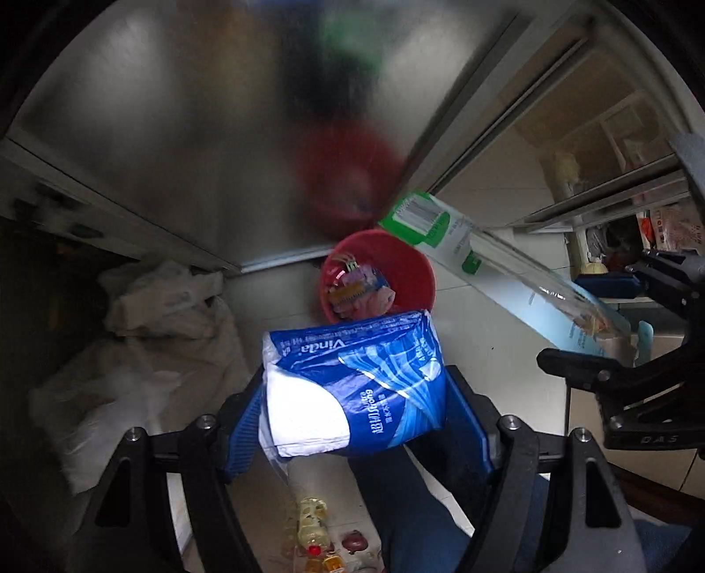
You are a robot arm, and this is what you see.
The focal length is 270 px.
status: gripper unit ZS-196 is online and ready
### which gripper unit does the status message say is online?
the unit that's online is ZS-196.

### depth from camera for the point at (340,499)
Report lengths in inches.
28.7

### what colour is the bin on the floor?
the bin is red.

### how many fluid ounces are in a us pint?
there are 16 us fluid ounces in a us pint.

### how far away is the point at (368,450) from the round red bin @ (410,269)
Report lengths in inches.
18.4

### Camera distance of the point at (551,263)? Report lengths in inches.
33.5

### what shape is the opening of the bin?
round

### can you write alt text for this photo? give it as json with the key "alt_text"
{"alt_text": "a gripper holding a vinda pack above a tiled floor, with a bin and a frosted glass door behind it"}

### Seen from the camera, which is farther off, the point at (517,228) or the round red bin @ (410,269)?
point at (517,228)

